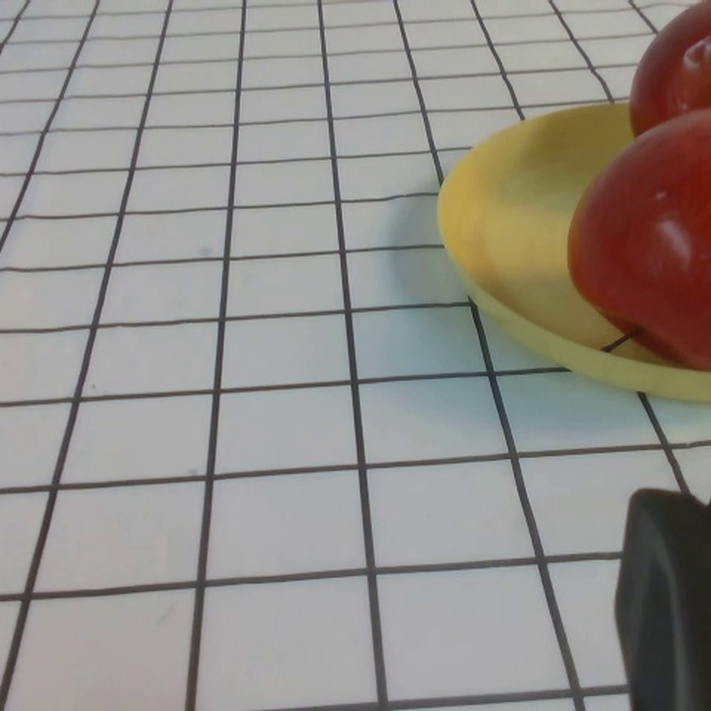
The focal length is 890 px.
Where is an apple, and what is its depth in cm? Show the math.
Pixel: (701, 240)
Edge pixels: (699, 110), (699, 368)
Size in the image = 368 − 110 = 258 px
True size ≈ 7.6 cm
Depth = focal length × true size / size in the image = 890 × 7.6 / 258 = 26.2 cm
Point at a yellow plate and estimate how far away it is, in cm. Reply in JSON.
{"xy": [510, 199], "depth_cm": 37.4}
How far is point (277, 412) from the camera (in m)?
0.293
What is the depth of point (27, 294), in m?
0.347
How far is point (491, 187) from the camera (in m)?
0.375
